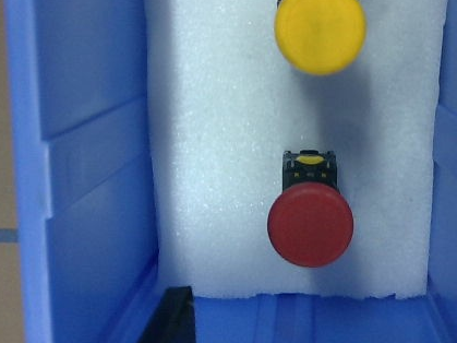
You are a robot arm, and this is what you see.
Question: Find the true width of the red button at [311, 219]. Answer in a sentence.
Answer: I'd say 3.8 cm.

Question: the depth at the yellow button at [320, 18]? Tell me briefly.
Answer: Looks like 20.9 cm.

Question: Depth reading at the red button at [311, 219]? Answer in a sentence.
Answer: I'd say 22.6 cm.

